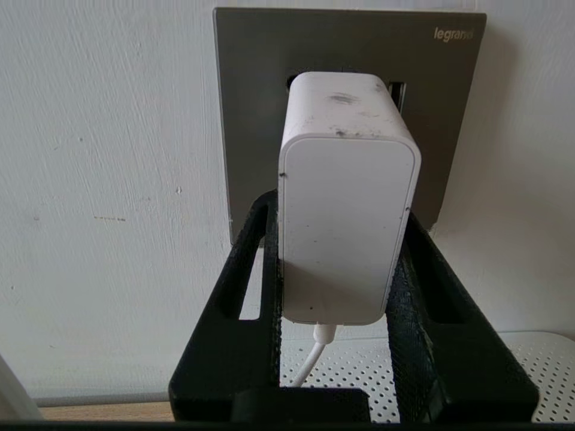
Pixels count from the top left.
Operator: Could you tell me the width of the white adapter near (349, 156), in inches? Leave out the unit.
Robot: 1.2
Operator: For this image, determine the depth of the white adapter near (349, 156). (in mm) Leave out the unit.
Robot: 82
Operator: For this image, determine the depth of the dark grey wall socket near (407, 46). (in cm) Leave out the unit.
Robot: 12.8
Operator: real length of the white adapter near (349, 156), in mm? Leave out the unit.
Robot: 72
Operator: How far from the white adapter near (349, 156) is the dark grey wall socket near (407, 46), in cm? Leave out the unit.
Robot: 6.9
